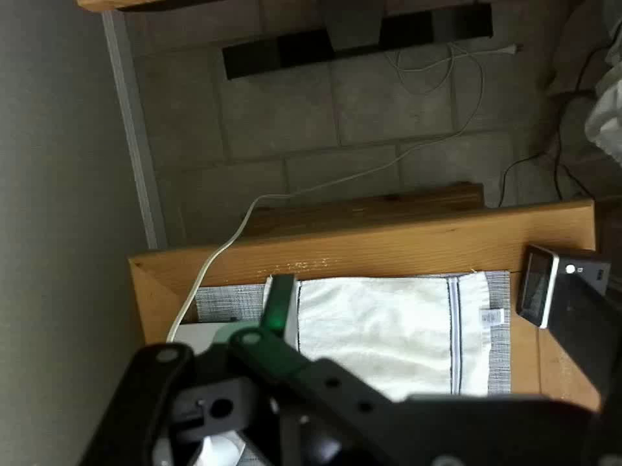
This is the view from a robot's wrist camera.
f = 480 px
From the alarm at (537, 285), how far is the spot at pixel (617, 375)? (Unit: mm) Just the number.
=> 563
Is the distance from the camera to the spot at pixel (552, 197) greater than the distance to the alarm at (537, 285)?
=> yes
Please give distance of the spot at pixel (552, 197) from the spot at pixel (428, 448). (Unit: mm) Just the number.
=> 1369
Quick check: how far is the spot at pixel (518, 54) from the spot at pixel (147, 245)? (Unit: mm) Just the number.
=> 1087
Give the depth of the spot at pixel (473, 323) relative to the camera. (Unit: mm) Just the number.
=> 658
What distance separates the spot at pixel (162, 57) from the spot at pixel (473, 323)? (Unit: mm) Just the number.
=> 1078
